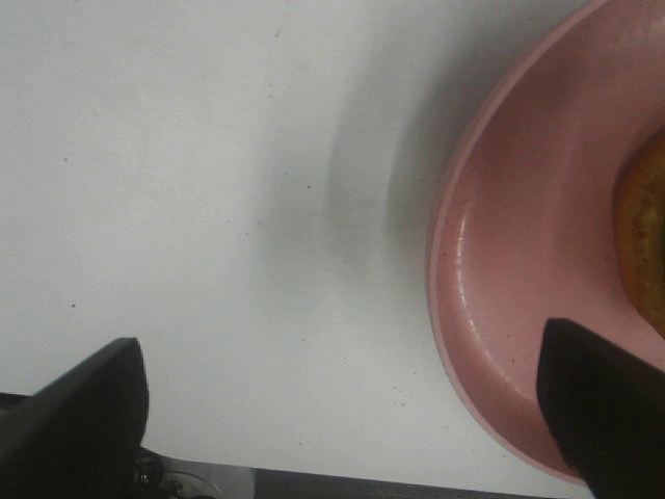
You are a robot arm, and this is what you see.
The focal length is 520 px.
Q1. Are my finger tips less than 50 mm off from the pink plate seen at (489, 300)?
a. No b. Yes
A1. a

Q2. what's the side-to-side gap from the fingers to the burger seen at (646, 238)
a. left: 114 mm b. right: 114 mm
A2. b

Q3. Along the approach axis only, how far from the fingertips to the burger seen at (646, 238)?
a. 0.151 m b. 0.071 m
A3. b

